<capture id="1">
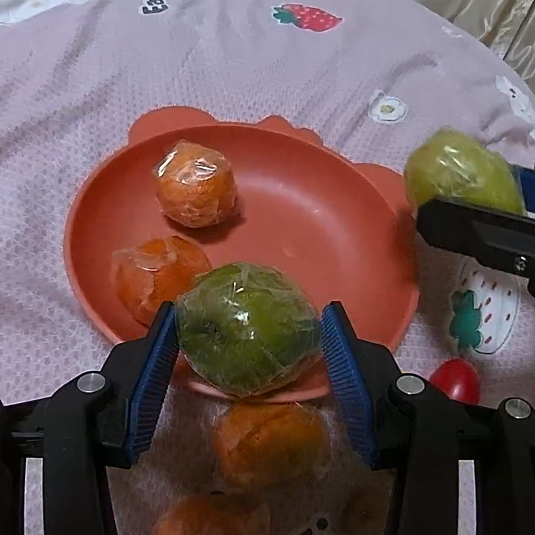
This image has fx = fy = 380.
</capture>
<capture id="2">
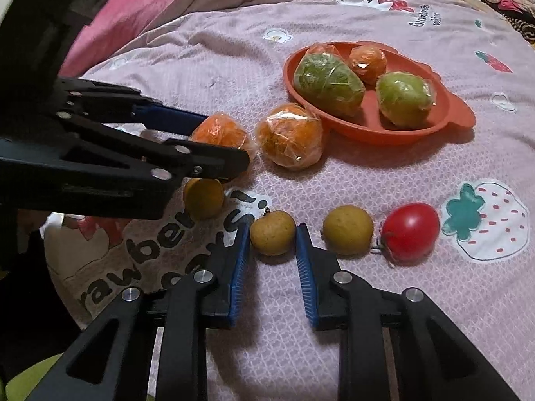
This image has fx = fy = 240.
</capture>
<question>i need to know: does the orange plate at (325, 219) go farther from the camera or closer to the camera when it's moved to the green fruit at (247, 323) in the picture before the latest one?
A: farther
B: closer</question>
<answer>B</answer>
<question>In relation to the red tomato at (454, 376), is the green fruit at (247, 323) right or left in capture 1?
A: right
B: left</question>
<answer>B</answer>
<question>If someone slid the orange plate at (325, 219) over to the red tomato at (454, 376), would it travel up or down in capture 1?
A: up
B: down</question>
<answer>B</answer>
